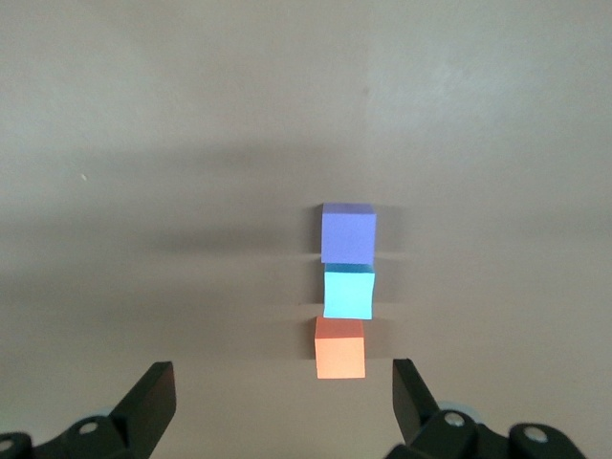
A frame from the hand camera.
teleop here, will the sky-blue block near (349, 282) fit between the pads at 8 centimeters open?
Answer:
yes
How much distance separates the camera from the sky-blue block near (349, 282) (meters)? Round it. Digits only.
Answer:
0.44
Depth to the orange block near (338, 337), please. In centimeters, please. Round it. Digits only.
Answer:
47
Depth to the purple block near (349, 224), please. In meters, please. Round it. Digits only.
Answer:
0.41
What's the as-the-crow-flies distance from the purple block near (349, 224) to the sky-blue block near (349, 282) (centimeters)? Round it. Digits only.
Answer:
7
